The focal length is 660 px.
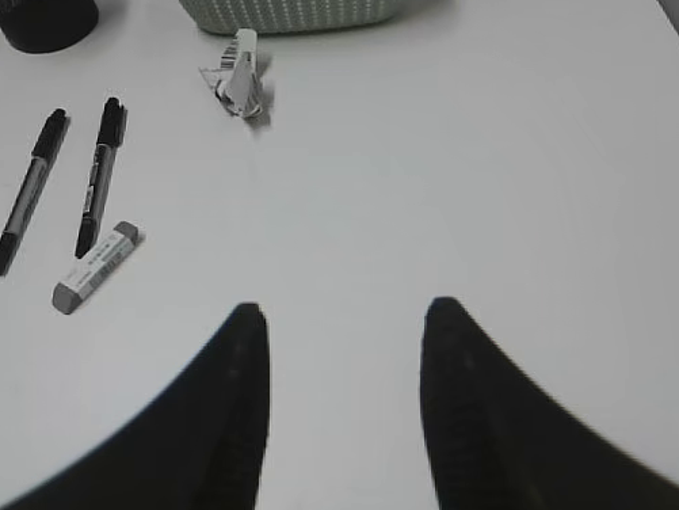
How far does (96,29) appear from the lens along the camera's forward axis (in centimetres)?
52.9

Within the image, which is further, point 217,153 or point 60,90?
point 60,90

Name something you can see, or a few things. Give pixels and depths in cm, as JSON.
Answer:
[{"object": "waste paper", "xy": [239, 76], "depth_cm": 44.5}]

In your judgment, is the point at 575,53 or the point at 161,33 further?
the point at 161,33

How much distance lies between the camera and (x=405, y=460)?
0.324 metres

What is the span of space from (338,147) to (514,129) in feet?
0.383

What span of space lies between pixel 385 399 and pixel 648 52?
1.028 ft

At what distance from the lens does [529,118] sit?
436 mm

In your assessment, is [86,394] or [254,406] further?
[86,394]

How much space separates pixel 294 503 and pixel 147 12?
40.2 cm

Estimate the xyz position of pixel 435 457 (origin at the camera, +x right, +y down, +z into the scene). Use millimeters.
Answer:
(16, 33, 111)

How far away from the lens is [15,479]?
338 mm

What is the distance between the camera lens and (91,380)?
14.25 inches

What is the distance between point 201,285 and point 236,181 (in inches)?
3.07

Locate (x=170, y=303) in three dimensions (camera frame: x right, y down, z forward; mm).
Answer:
(-96, 27, 383)

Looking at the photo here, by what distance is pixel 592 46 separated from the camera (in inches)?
18.43

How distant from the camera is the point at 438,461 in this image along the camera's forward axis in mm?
109

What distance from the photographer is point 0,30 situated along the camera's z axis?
53.7 cm
